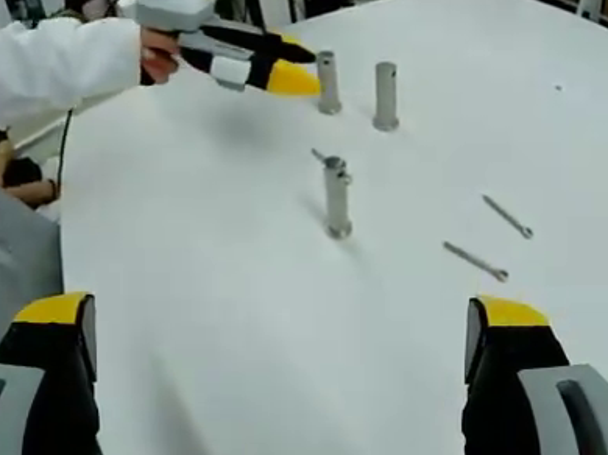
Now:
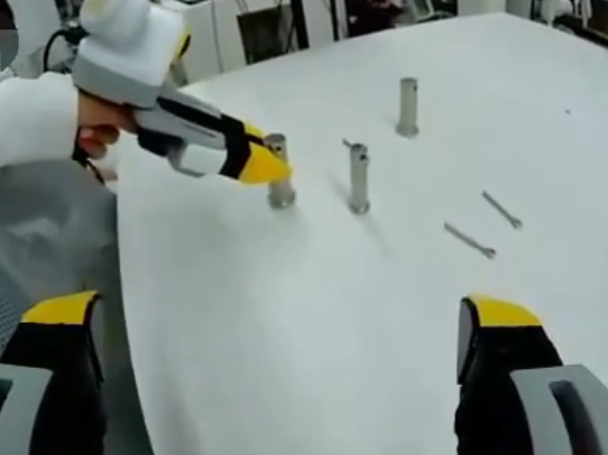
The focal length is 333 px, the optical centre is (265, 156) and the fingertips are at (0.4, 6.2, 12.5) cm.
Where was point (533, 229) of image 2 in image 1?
[543, 236]
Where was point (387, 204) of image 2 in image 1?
[372, 222]
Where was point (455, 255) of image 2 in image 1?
[460, 279]
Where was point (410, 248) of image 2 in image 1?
[407, 279]
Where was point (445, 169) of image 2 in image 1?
[435, 169]
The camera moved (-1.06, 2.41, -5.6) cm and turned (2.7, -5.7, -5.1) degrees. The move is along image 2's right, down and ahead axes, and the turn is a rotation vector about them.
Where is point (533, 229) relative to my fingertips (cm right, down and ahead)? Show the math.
Match in image 1: (543, 236)
Lens distortion: too large to triangulate
Depth ≈ 20.8 cm
Right of the camera ≈ 22.6 cm
Down from the camera ≈ 6.2 cm
From the fingertips = (right, down, depth) − fingertips = (22.6, 6.2, 20.8) − (0.4, 6.2, 12.5) = (22.2, 0.0, 8.3) cm
If I closed now, would that point be between the fingertips? no
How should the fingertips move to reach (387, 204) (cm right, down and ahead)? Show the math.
Match in image 1: (372, 222)
Lens distortion: small
With the camera's turn undone = (372, 222) rotated by (-2.7, 5.7, 5.1) degrees = (404, 253)
Shift in y = 253 − 204 = 49 px
Pixels from centre = 253 − 156 = 97 px
Depth = (focal length × move down − pixels from centre × move ahead) ÷ shift = (333 × 2.41 − 97 × (-5.6)) ÷ 49 = (802.53 − (-543.2)) ÷ 49 = 1345.73 ÷ 49 = 27.5 cm
Right of the camera ≈ 10.7 cm
Down from the camera ≈ 4.2 cm
From the fingertips = (right, down, depth) − fingertips = (10.7, 4.2, 27.5) − (0.4, 6.2, 12.5) = (10.3, -2.0, 15.0) cm
If I closed now, would that point be between the fingertips? no
